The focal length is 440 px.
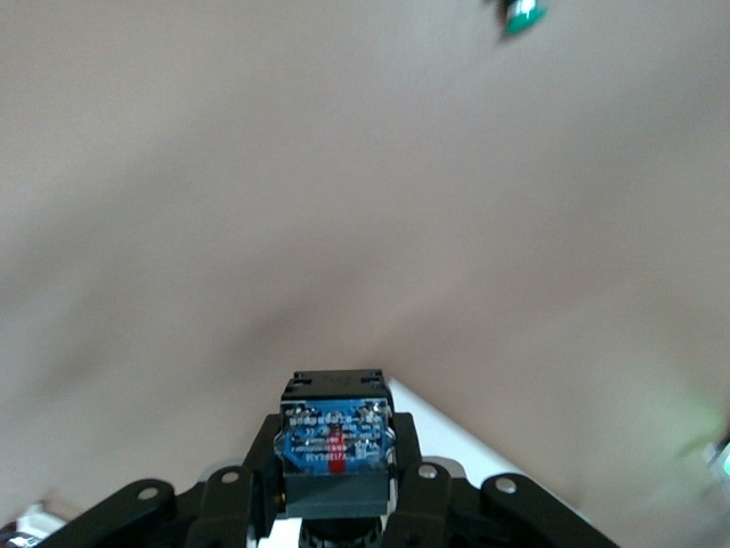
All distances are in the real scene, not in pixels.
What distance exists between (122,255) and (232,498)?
47.6cm

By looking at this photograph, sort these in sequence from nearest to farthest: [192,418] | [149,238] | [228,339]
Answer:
[149,238], [228,339], [192,418]

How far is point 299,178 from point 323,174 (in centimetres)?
2.6

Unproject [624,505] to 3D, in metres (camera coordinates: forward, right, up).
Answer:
(0.608, 0.357, -0.319)

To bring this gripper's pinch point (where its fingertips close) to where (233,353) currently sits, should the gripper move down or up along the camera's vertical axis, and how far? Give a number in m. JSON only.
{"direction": "down", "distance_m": 0.035}

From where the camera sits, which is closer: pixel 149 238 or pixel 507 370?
pixel 149 238

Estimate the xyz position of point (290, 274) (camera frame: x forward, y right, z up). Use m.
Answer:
(0.509, -0.089, 0.001)

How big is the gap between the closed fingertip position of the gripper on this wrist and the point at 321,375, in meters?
0.03

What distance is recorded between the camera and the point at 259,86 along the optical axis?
44.7cm

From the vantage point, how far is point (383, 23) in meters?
0.43

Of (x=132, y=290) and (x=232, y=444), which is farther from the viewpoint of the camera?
(x=232, y=444)

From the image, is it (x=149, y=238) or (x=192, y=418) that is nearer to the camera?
(x=149, y=238)

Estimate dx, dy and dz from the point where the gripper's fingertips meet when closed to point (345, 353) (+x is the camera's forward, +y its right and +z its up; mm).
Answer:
(375, -17, -35)

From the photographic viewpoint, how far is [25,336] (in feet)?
1.77

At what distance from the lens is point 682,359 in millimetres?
536

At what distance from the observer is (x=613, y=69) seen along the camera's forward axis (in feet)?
1.43

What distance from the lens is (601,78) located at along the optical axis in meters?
0.44

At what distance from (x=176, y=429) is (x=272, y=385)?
149 mm

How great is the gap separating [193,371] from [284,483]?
460 mm

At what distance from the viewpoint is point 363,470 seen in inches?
5.32

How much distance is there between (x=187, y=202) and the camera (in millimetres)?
485

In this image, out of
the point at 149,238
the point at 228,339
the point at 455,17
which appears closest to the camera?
the point at 455,17

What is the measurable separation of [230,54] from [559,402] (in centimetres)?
55.1

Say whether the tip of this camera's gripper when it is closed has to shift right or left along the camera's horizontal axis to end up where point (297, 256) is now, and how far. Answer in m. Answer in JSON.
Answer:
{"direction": "left", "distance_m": 0.069}

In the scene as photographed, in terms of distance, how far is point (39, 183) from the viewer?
48.1 centimetres

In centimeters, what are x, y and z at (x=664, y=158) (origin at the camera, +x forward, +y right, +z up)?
(46.2, 31.3, 12.4)

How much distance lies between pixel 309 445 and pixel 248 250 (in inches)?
15.44
